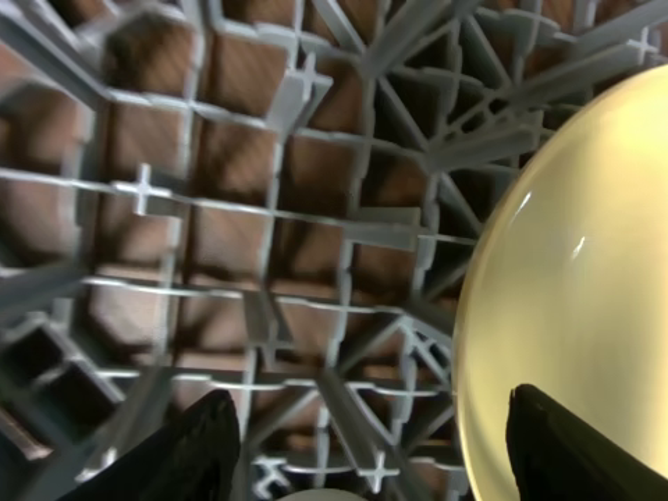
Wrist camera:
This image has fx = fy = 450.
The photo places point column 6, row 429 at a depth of 17.4 cm.
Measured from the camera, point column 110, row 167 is 19.8 cm away.
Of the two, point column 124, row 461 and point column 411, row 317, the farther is point column 411, row 317.
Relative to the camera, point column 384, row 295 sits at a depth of 22.6 cm.
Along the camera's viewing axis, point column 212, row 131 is 20.4 cm out.
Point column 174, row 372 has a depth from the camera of 20.1 cm.
